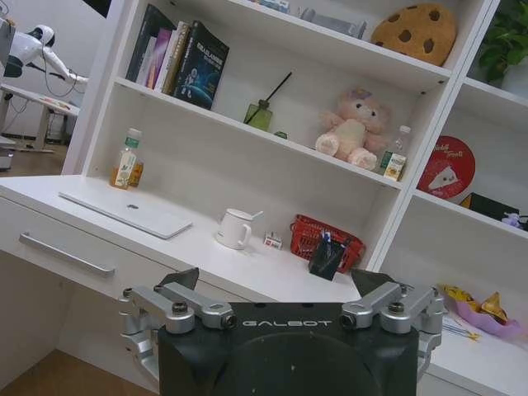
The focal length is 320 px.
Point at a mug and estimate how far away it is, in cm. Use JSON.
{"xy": [233, 234], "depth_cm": 88.1}
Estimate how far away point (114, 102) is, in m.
1.04
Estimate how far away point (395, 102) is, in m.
1.12
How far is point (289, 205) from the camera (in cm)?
121.0
